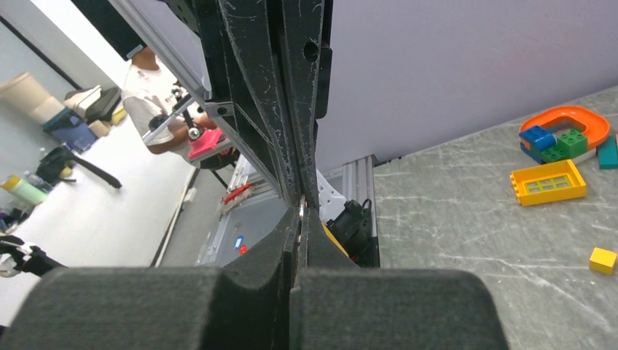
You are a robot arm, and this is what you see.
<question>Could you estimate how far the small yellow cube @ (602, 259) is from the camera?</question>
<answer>456 millimetres</answer>
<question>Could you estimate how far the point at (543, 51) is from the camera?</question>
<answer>672 millimetres</answer>
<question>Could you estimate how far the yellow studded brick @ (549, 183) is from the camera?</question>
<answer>594 millimetres</answer>
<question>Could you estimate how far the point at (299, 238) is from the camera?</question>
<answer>103 millimetres</answer>
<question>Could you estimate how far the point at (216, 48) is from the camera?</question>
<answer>168 millimetres</answer>
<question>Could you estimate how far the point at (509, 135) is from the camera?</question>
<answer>727 millimetres</answer>
